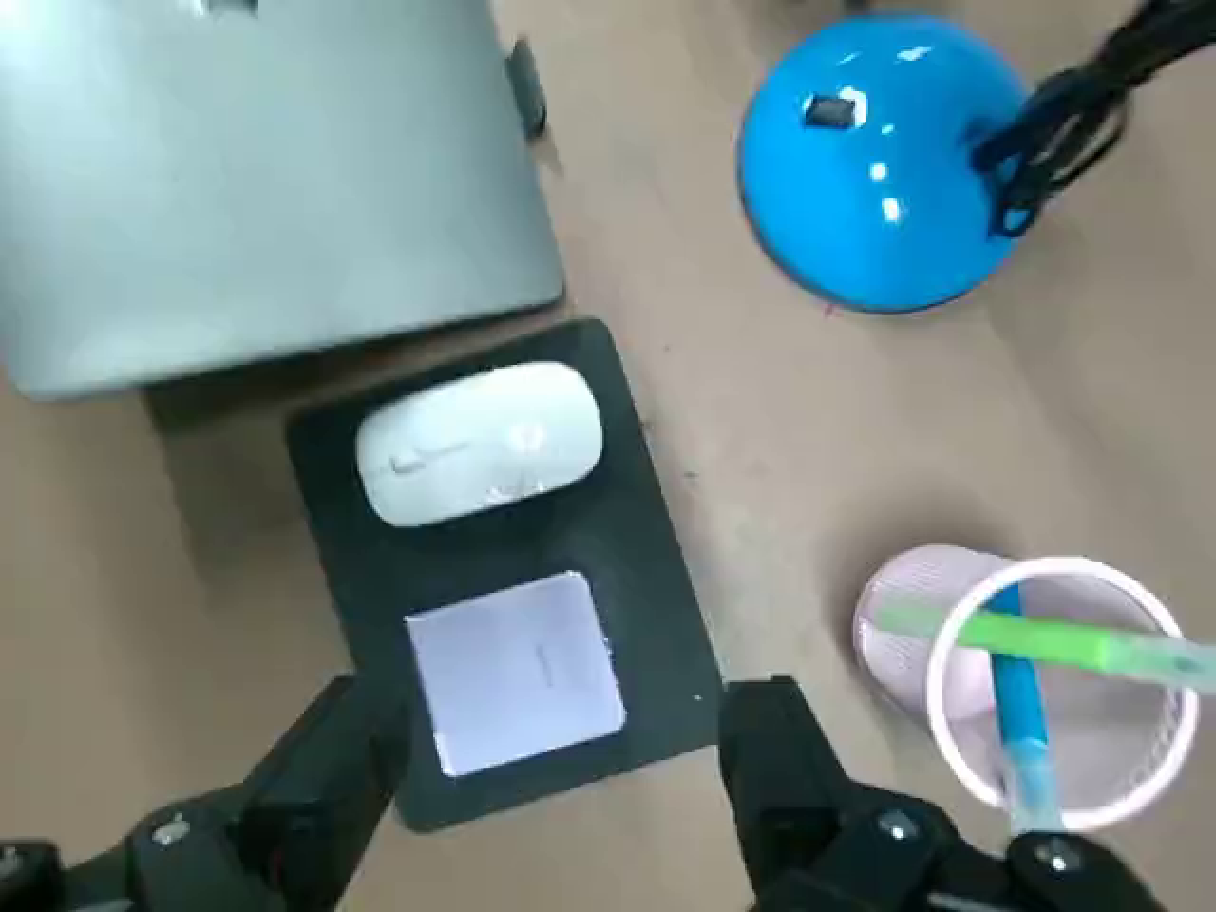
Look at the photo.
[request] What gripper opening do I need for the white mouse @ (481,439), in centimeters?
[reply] About 6 centimeters.
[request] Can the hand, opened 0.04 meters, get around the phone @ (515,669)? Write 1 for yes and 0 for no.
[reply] 0
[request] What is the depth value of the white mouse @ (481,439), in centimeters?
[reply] About 32 centimeters.
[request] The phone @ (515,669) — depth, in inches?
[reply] About 13 inches.
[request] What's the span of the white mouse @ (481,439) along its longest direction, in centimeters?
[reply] About 11 centimeters.
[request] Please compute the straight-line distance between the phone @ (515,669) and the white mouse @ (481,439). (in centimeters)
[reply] About 11 centimeters.
